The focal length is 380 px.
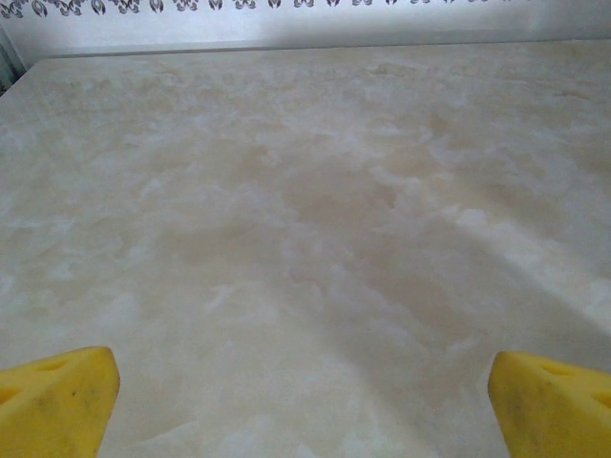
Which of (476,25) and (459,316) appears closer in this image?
(459,316)

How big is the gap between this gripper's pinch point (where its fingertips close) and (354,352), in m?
0.083

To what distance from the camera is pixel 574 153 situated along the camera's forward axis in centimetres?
26.5

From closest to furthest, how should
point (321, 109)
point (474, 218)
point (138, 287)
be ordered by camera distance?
point (138, 287)
point (474, 218)
point (321, 109)

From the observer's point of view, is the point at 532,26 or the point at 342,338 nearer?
the point at 342,338

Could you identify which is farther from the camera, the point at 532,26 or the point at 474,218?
the point at 532,26

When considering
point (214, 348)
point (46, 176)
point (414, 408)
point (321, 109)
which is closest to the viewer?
point (414, 408)

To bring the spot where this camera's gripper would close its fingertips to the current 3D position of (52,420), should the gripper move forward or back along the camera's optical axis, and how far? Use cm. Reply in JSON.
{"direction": "back", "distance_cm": 2.2}

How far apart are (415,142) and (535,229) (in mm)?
102

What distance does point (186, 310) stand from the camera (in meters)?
0.187

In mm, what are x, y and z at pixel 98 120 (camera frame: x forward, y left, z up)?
(311, 167, 93)

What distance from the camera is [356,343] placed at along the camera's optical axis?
0.567 ft

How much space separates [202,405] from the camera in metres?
0.156

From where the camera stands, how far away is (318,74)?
1.167 ft

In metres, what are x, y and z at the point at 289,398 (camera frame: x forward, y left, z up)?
(0.157, 0.004, -0.070)

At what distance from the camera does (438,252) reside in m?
0.207

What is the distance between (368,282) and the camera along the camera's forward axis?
0.195 meters

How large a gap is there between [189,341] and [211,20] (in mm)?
351

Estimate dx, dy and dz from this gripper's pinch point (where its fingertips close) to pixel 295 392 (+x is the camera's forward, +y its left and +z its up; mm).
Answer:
(65, 2, -34)

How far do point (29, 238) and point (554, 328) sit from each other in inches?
11.40

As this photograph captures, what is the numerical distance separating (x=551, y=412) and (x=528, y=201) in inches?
7.62

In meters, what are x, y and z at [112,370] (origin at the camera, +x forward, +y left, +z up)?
(0.094, 0.047, -0.035)

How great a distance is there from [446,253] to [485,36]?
32.8cm

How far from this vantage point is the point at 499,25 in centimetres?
40.0

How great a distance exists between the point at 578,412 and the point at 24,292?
0.771 feet

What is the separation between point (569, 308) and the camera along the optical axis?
0.182 m

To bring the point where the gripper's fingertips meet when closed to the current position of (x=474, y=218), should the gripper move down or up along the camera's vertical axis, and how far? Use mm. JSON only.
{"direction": "up", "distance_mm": 43}
